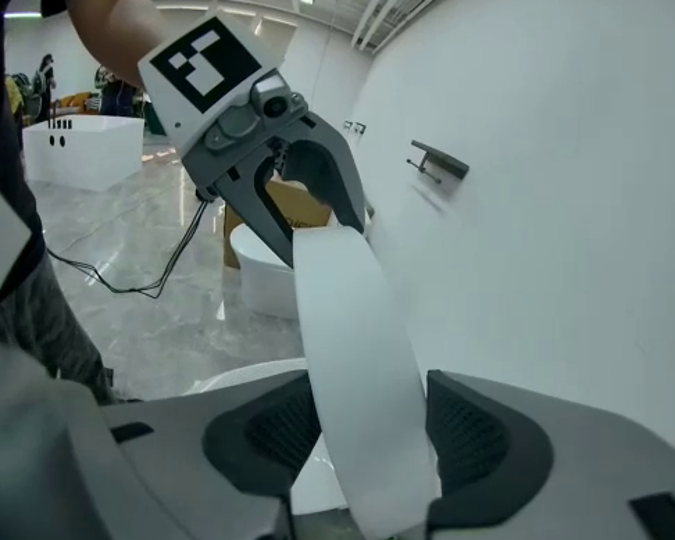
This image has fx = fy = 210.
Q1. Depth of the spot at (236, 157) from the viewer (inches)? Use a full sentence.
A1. The camera's distance to the spot at (236, 157) comes out to 5.3 in.

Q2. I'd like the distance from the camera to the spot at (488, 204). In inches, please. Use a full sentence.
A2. The spot at (488, 204) lies at roughly 18.3 in from the camera.

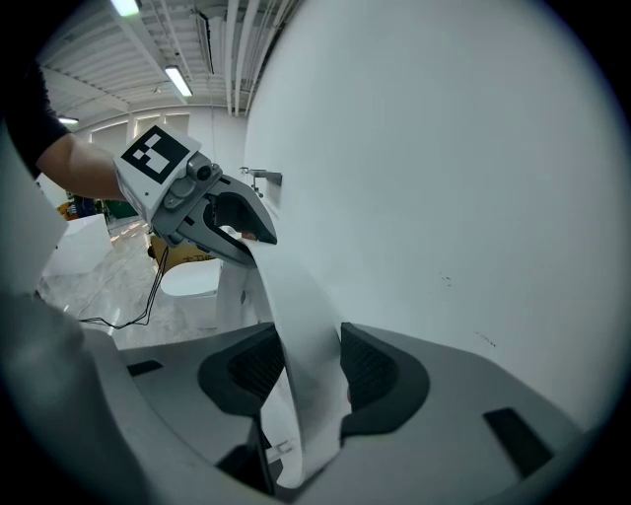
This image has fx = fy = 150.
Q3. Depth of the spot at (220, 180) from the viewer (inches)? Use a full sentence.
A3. The camera's distance to the spot at (220, 180) comes out to 6.0 in.

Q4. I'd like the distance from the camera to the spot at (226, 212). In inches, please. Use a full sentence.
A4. The spot at (226, 212) lies at roughly 7.1 in from the camera.

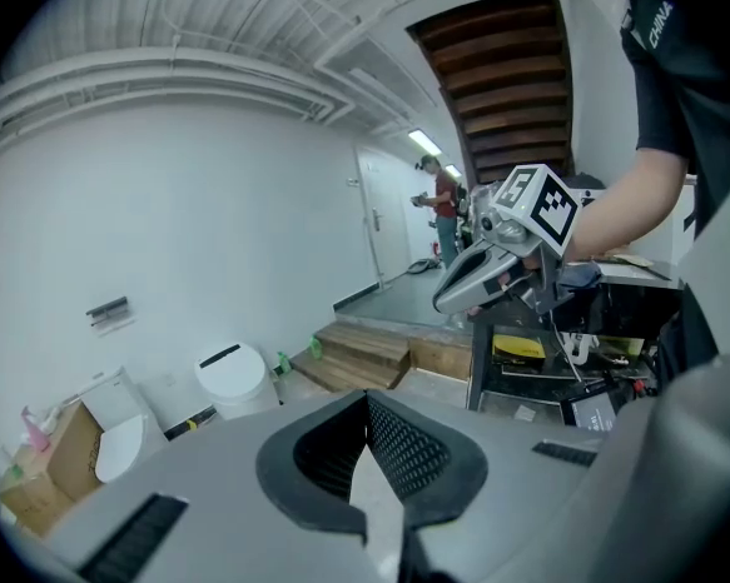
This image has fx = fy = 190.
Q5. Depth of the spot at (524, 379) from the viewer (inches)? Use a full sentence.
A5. The camera's distance to the spot at (524, 379) comes out to 25.6 in.

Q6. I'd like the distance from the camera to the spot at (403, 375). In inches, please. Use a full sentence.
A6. The spot at (403, 375) lies at roughly 53.7 in from the camera.

